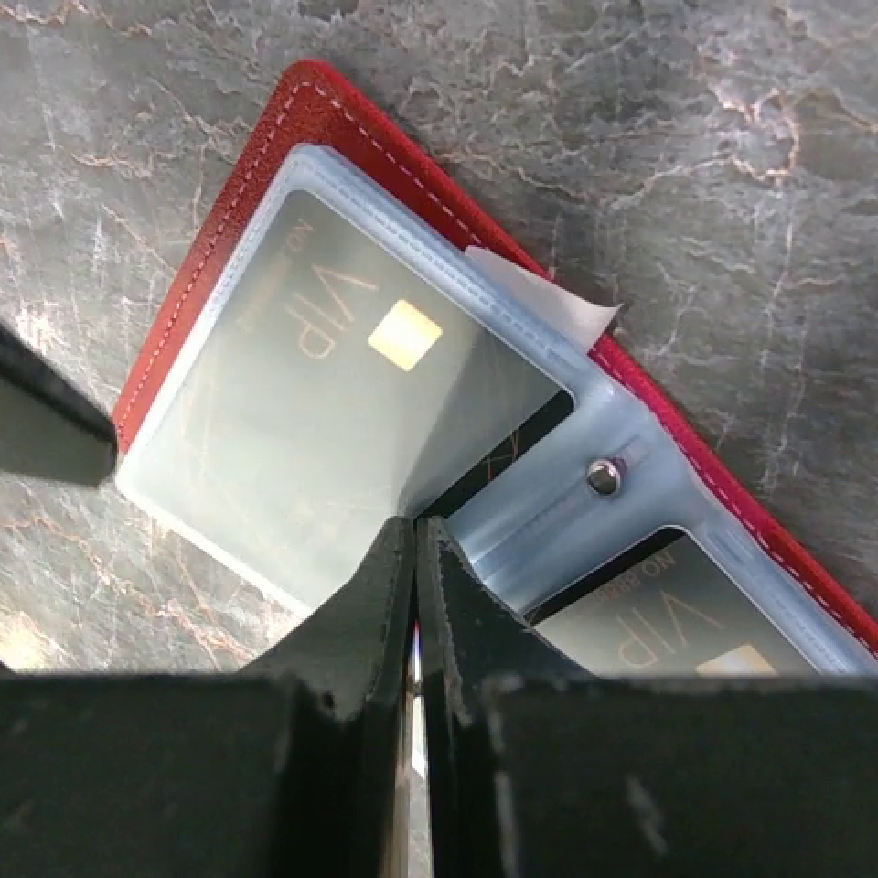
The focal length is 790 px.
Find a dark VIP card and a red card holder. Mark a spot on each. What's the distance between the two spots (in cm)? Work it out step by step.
Dark VIP card: at (355, 392), depth ~ 14.4 cm
Red card holder: at (322, 110), depth ~ 12.8 cm
Gap across the image ~ 4.5 cm
Depth gap = 14.4 - 12.8 = 1.6 cm
Straight-line distance = sqrt(gap across the image**2 + depth gap**2) = sqrt(4.5**2 + 1.6**2) = 4.8 cm
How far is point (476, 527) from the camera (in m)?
0.145
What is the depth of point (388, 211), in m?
0.127
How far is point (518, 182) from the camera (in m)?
0.118
